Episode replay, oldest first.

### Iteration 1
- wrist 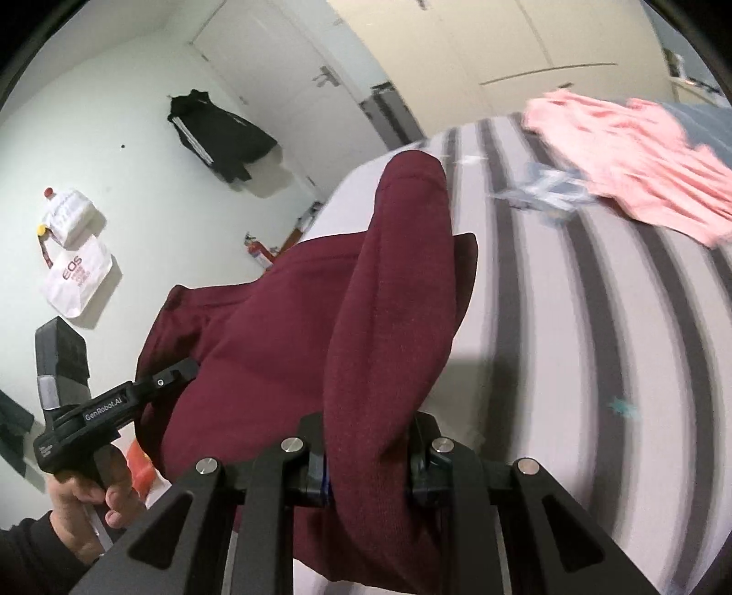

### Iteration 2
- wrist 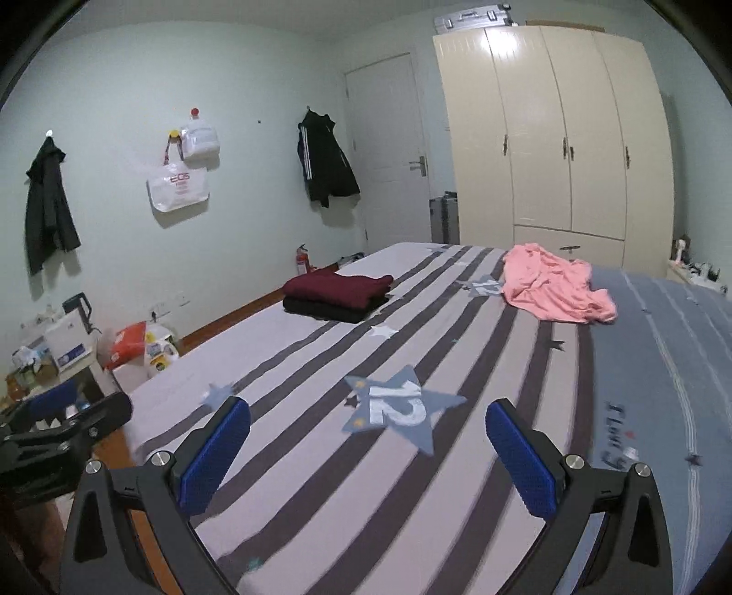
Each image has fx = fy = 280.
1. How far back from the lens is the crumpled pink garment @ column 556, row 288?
71.6 centimetres
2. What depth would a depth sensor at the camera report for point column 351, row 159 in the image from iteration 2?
264.8 centimetres
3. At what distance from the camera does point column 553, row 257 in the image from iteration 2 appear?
87.7 centimetres
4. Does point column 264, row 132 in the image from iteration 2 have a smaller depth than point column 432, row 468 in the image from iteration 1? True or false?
false
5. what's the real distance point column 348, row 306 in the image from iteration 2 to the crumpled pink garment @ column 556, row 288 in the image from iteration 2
62.7 centimetres
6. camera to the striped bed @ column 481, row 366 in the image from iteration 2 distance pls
49.4 centimetres
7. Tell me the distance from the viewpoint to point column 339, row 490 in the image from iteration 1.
6.9 centimetres
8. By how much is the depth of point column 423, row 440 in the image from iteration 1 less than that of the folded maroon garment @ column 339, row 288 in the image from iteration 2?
69.5 centimetres
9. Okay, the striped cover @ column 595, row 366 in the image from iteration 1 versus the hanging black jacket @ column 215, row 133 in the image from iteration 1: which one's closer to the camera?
the striped cover
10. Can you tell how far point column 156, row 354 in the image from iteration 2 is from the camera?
123.2 centimetres
